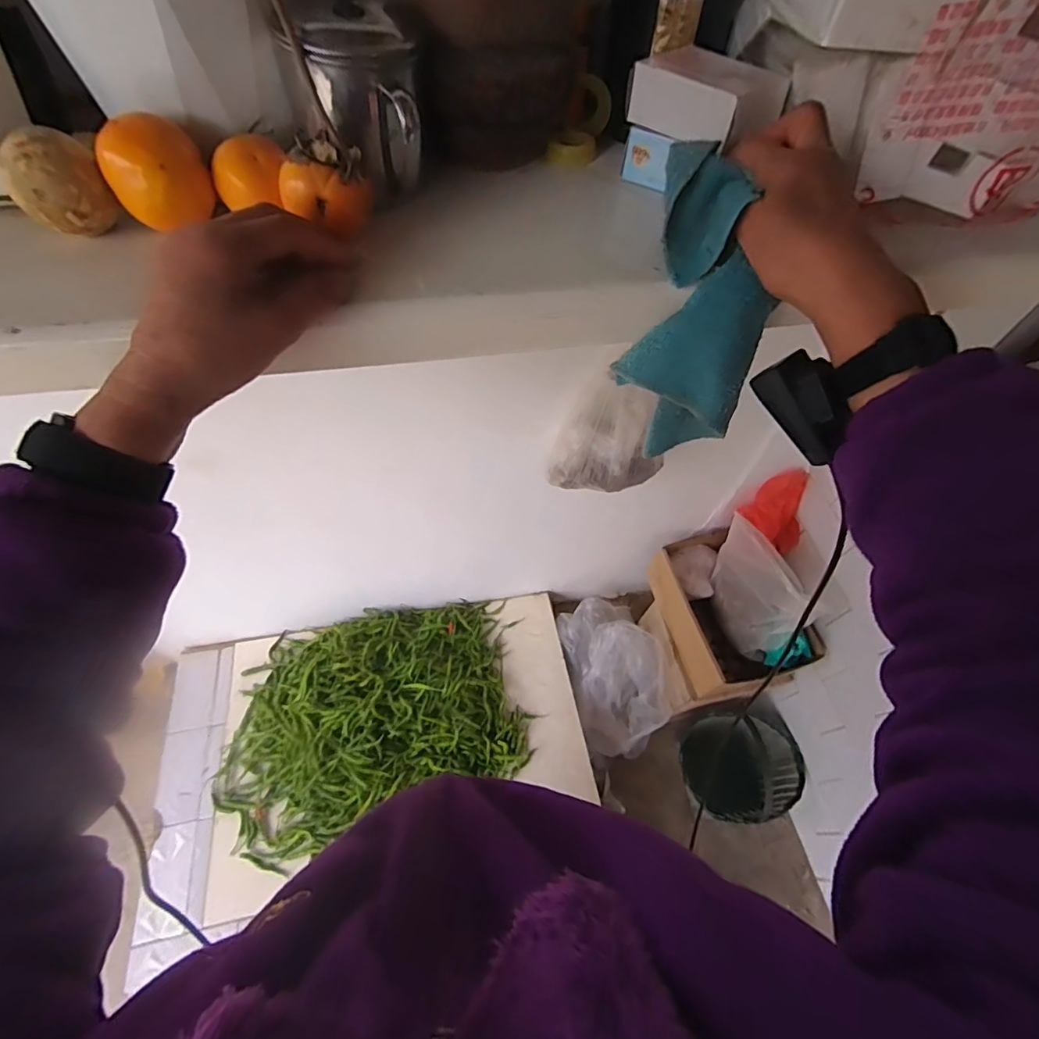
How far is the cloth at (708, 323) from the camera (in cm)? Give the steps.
Endpoints: (731, 159), (651, 458)
Actual size ≈ 21.7 cm
Apparent size = √((731 − 651)² + (458 − 159)²) = 310 px
Focal length ≈ 490 px
Distance = focal length × actual size ÷ apparent size = 490 × 21.7 ÷ 310 = 34.3 cm
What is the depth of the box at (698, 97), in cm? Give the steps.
Endpoints: (633, 70), (778, 117)
Actual size ≈ 11.2 cm
Apparent size = √((778 − 633)² + (117 − 70)²) = 152 px
Distance = focal length × actual size ÷ apparent size = 490 × 11.2 ÷ 152 = 36.1 cm
